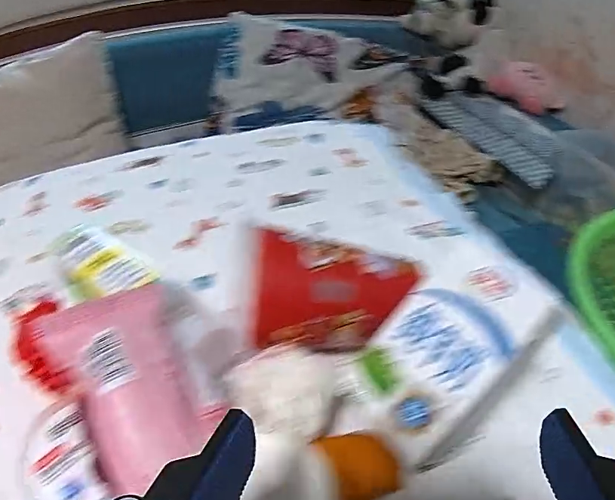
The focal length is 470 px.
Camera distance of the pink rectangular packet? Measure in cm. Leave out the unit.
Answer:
20.5
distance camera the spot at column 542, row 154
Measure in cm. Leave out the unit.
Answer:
100.0
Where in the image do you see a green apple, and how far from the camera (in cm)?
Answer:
Can't see any green apple
